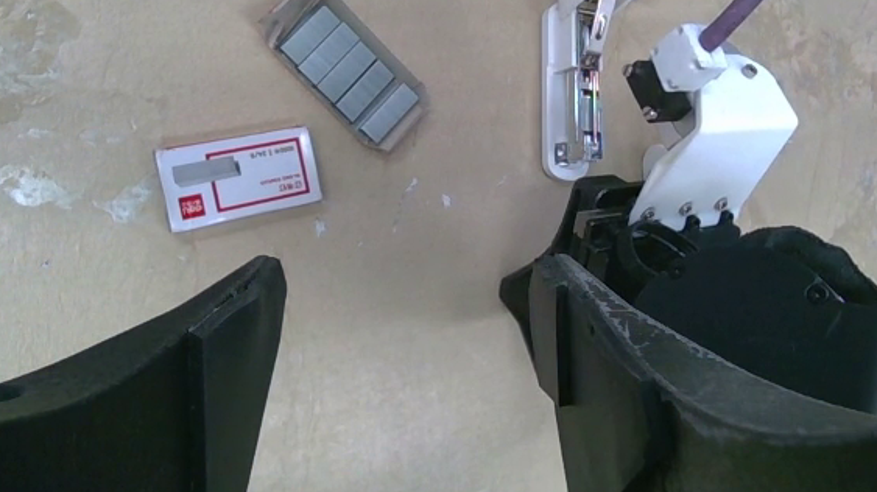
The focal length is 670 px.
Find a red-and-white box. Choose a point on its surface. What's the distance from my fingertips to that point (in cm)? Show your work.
Where the fingertips would meet: pixel (415, 271), depth: about 14.8 cm
Red-and-white box: pixel (235, 178), depth: about 30.1 cm
Ahead = object depth - fingertip depth = 30.1 - 14.8 = 15.3 cm
Right of the fingertips: about -8.9 cm
Down from the fingertips: about -1.6 cm
Straight-line distance = sqrt(ahead^2 + right^2 + down^2) = sqrt(15.3^2 + (-8.9)^2 + (-1.6)^2) = 17.8 cm
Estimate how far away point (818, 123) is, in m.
0.51
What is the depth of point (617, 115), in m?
0.42
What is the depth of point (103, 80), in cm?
29.5
